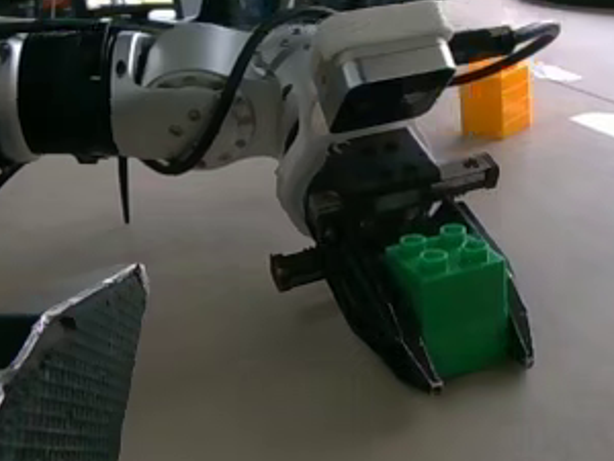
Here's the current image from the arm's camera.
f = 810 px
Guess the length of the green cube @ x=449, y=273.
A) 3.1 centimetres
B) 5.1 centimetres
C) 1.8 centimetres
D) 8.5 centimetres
B
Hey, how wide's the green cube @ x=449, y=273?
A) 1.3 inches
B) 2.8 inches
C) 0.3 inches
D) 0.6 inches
A
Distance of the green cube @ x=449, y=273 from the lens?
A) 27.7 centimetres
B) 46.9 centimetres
A
